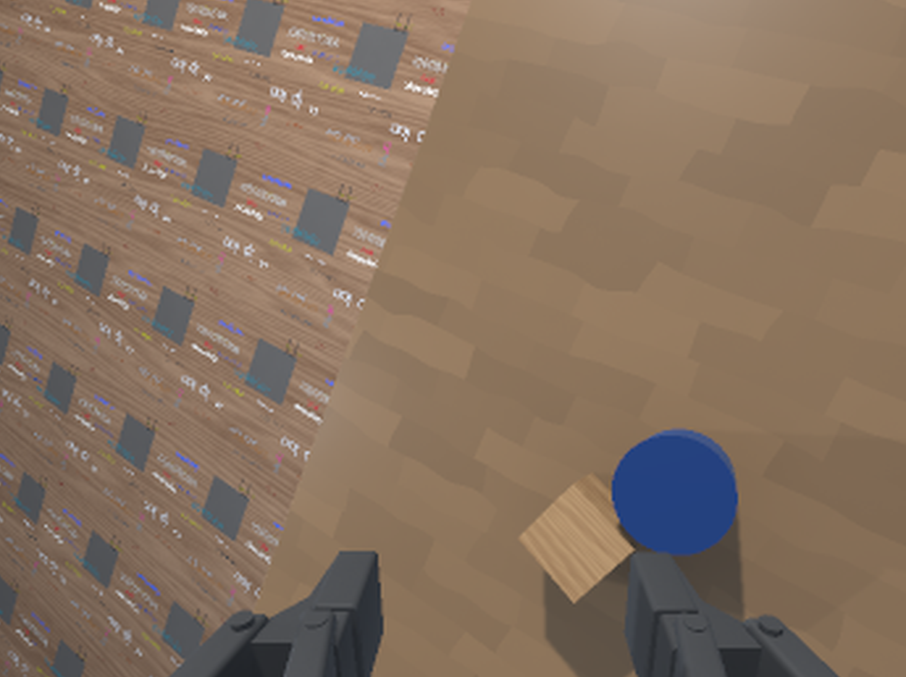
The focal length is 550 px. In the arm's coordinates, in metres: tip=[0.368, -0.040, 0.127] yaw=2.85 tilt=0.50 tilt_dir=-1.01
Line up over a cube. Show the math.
Cube: pixel (579, 536)
Going straight down, the gripper lands at: (583, 521)
Error right in the image ~ -0.002 m
Error up in the image ~ -0.007 m
Image right, in the arm's axes = (cos(yaw), sin(yaw)) = (cos(2.85), sin(2.85)) = (-0.958, 0.287)
Image up, in the arm's axes = (-sin(yaw), cos(yaw)) = (-0.287, -0.958)
Move = error right * image right + error up * image up = -0.002 * (-0.958, 0.287) + (-0.007) * (-0.287, -0.958) = (0.004, 0.006) m
New position = tip + move = (0.368, -0.040) + (0.004, 0.006) = (0.372, -0.034) m
Length of the move = sqrt(0.004**2 + 0.006**2) = 0.007 m
Lined up to begin with (within 0.02 m)? 0.007 < 0.02, so yes
